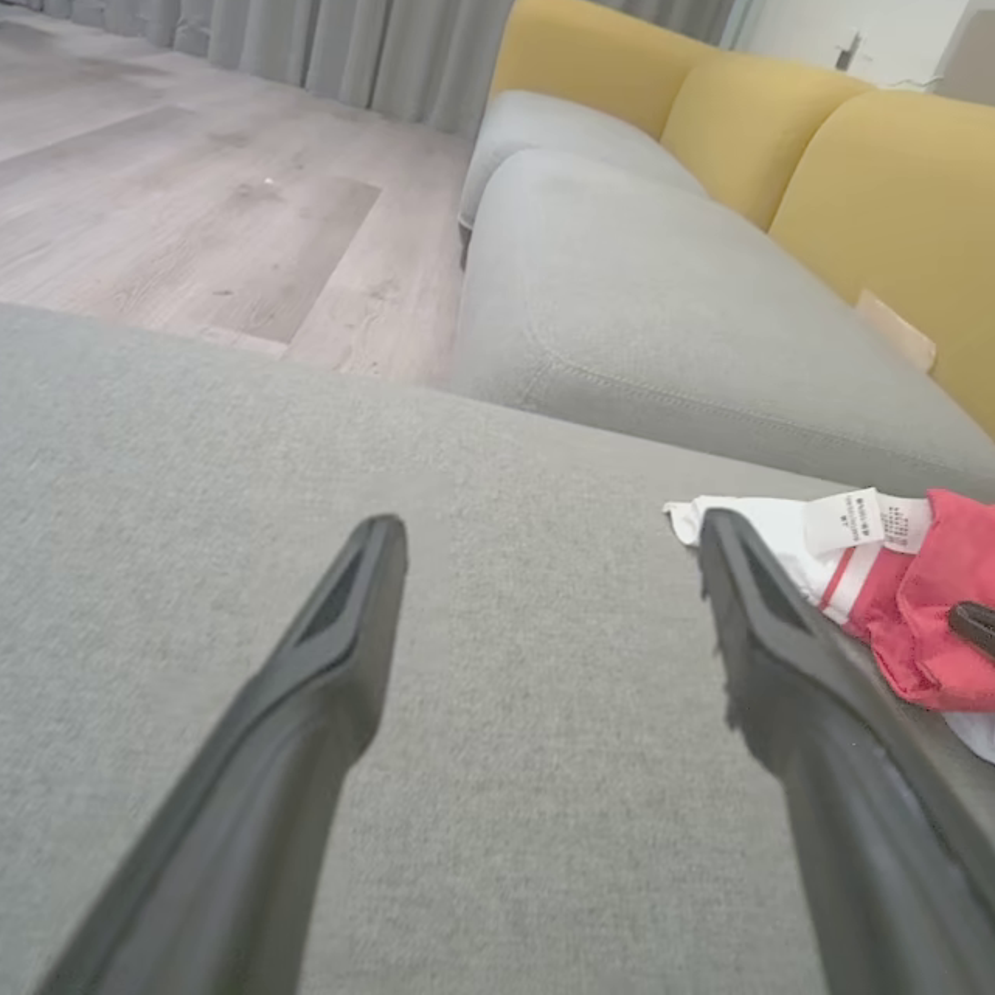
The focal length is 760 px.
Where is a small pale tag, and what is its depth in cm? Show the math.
Pixel: (862, 516)
Endpoints: (803, 522), (930, 520)
Size in the image = √((930 - 803)² + (522 - 520)²) = 127 px
Actual size ≈ 5.3 cm
Depth = focal length · actual size / size in the image = 760 · 5.3 / 127 = 31.7 cm
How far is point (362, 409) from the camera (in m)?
0.405
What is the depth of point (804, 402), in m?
0.714
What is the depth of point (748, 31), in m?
3.038
